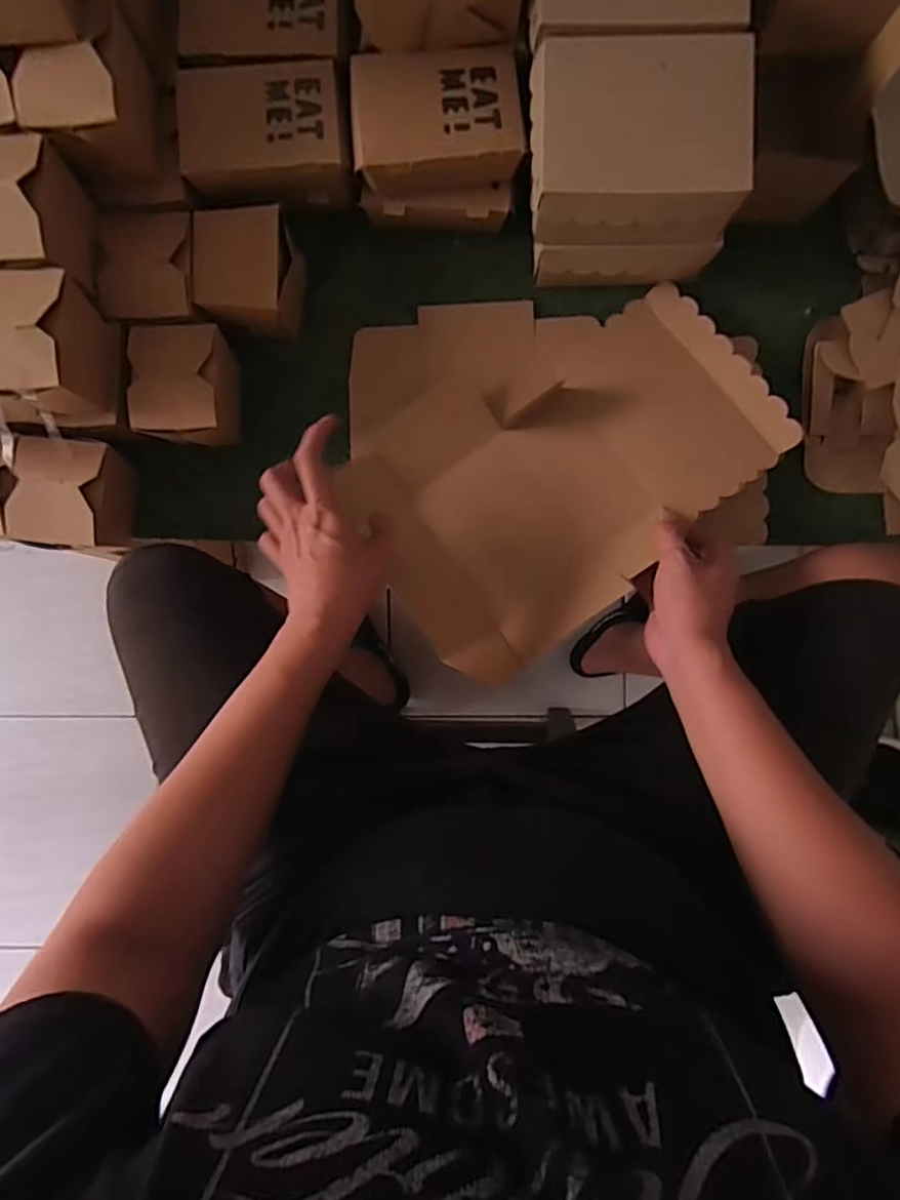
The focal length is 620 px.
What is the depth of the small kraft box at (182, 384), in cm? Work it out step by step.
Opposite edges: (182, 324), (182, 443)
True size ≈ 11.5 cm
Size in the image = 443 - 324 = 119 px
Depth = focal length * true size / size in the image = 620 * 11.5 / 119 = 59.9 cm
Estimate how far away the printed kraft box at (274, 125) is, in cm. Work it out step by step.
Opposite edges: (177, 133), (347, 133)
True size ≈ 15.7 cm
Size in the image = 347 - 177 = 170 px
Depth = focal length * true size / size in the image = 620 * 15.7 / 170 = 57.3 cm
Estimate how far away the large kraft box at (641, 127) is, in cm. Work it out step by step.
Opposite edges: (530, 139), (753, 139)
True size ≈ 18.6 cm
Size in the image = 753 - 530 = 223 px
Depth = focal length * true size / size in the image = 620 * 18.6 / 223 = 51.7 cm
